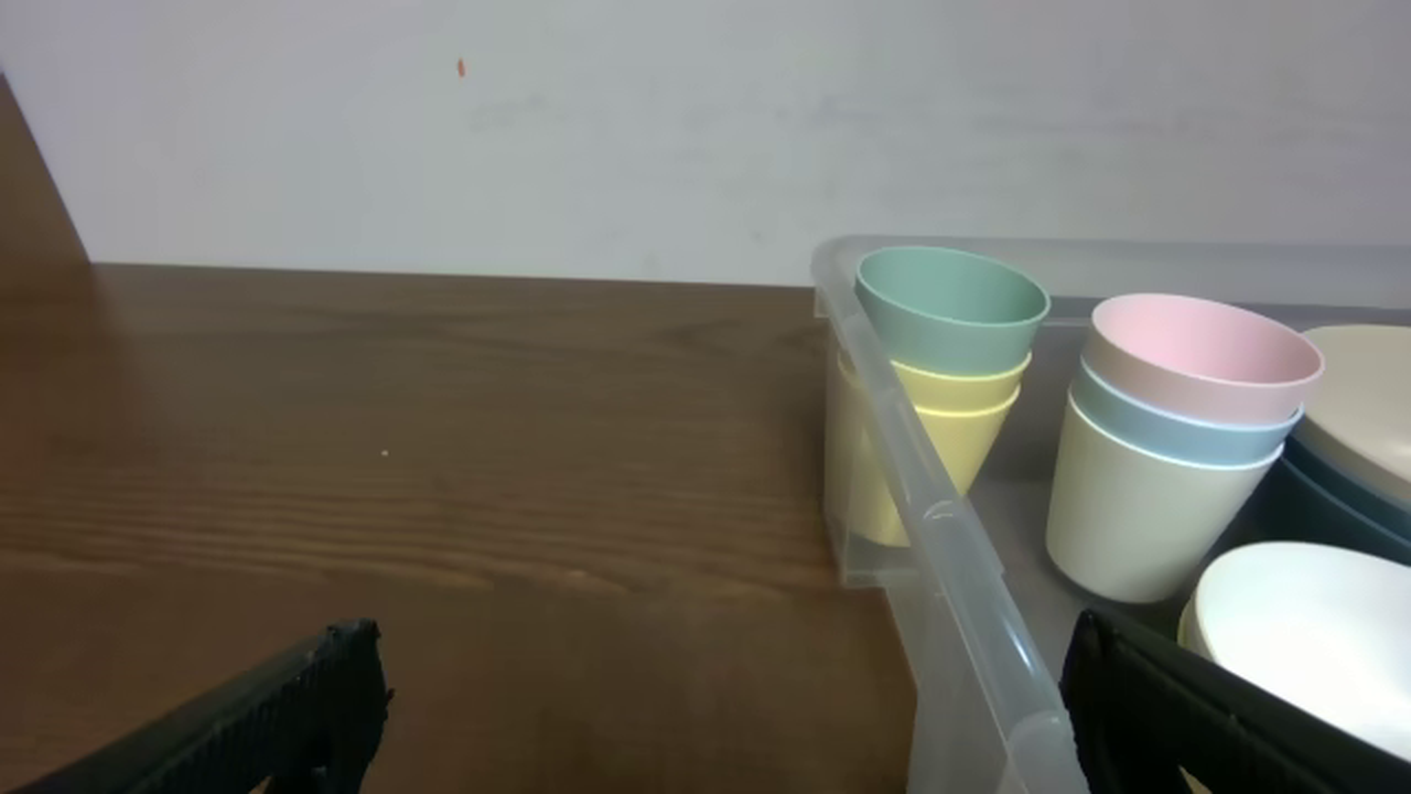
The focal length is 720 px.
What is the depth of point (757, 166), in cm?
56.2
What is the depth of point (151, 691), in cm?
26.9
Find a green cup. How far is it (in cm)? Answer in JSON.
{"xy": [973, 334], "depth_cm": 25.5}
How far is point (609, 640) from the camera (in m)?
0.297
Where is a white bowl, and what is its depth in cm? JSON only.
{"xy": [1301, 607], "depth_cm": 24.1}
